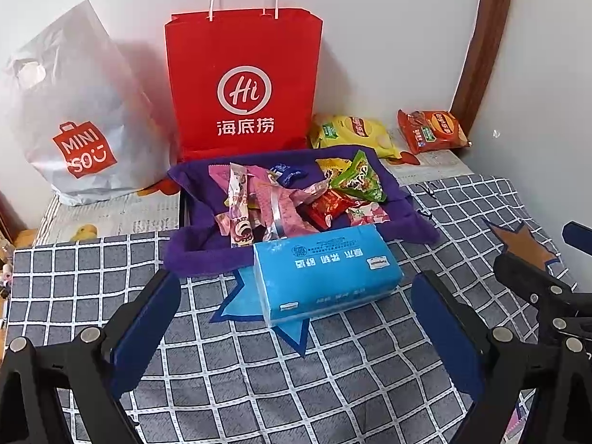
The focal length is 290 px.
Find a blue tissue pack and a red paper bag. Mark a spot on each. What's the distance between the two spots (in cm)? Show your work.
Blue tissue pack: at (313, 275), depth ≈ 29.8 cm
Red paper bag: at (241, 68), depth ≈ 40.7 cm
Offset across the image ≈ 28.8 cm
Depth offset = 40.7 − 29.8 = 10.9 cm
Straight-line distance = √(offset across the image² + depth offset²) = √(28.8² + 10.9²) = 30.8 cm
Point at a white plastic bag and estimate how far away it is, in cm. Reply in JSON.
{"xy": [73, 103], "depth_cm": 30.6}
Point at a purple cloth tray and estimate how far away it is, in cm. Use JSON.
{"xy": [206, 254], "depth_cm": 33.3}
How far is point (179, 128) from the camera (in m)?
0.447
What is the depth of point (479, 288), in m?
0.345
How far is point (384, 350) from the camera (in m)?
0.286
